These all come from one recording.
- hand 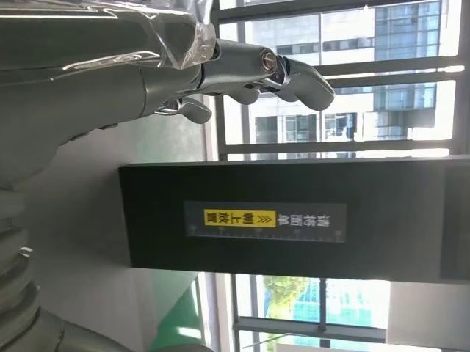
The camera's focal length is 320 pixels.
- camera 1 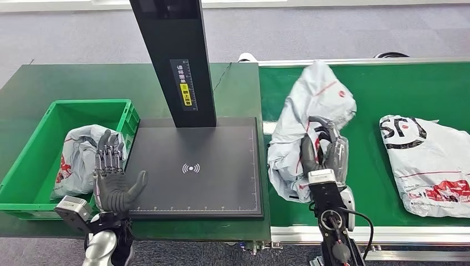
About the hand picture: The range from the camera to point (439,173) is 28.5cm.
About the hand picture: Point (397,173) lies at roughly 28.9cm from the camera.
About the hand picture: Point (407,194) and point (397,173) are 2.2cm apart.
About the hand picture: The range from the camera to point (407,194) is 29.0cm.
